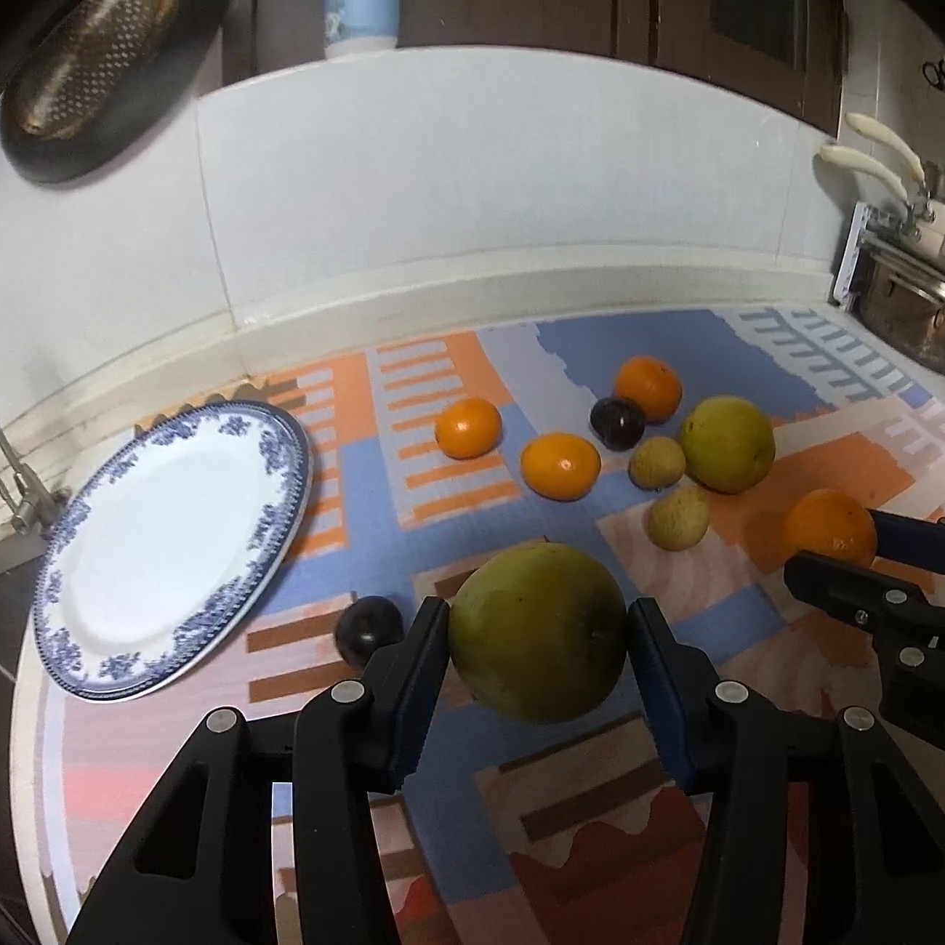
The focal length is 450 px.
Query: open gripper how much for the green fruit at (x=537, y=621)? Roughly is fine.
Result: 4 cm
